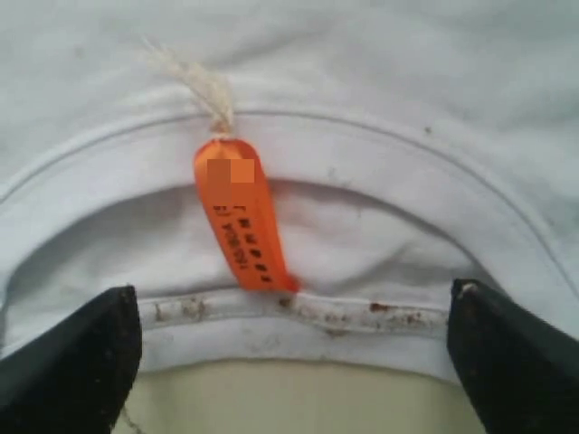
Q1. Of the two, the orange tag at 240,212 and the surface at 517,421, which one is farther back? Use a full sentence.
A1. Of the orange tag at 240,212 and the surface at 517,421, the one with the larger depth is the orange tag at 240,212.

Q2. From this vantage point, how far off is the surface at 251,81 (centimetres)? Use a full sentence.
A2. In camera coordinates, the surface at 251,81 has a depth of 12 centimetres.

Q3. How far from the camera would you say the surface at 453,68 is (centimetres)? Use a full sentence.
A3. The surface at 453,68 has a depth from the camera of 11 centimetres.

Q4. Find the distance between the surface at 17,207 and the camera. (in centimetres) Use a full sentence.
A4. Along the camera's viewing axis, the surface at 17,207 is 13 centimetres out.

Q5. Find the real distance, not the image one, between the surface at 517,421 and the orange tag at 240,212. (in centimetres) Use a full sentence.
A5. The segment joining the surface at 517,421 and the orange tag at 240,212 has a length of 7 centimetres.

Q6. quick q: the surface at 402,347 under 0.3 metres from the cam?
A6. Yes.

